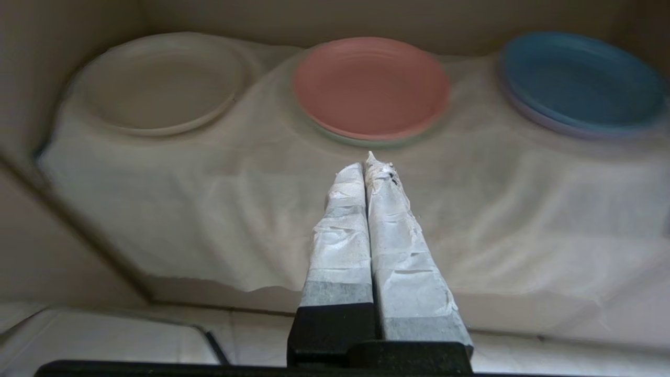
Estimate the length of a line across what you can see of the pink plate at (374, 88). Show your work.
Real size ≈ 18.7 cm
Edge pixels: (294, 88), (448, 88)
Size in pixels = 448 - 294 = 154 px
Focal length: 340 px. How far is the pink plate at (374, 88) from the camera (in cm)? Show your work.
Distance from the camera = focal length · real size / size in pixels = 340 · 18.7 / 154 = 41.3 cm
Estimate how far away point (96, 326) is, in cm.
48.5
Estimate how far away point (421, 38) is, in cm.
59.4
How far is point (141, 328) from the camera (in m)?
0.489
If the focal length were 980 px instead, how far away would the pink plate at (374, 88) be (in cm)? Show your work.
Distance from the camera = focal length · real size / size in pixels = 980 · 18.7 / 154 = 119.0 cm
